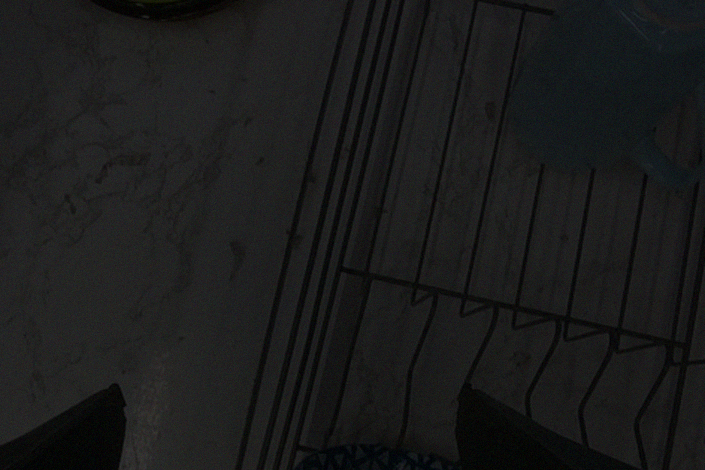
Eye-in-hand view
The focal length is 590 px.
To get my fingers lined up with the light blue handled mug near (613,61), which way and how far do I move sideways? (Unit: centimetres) The sideways correction needed to align the end effector with the light blue handled mug near (613,61) is 14.6 cm to the right.
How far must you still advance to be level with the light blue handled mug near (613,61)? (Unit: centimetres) In the gripper's forward direction, the gap from the tips to the light blue handled mug near (613,61) measures 17.7 cm.
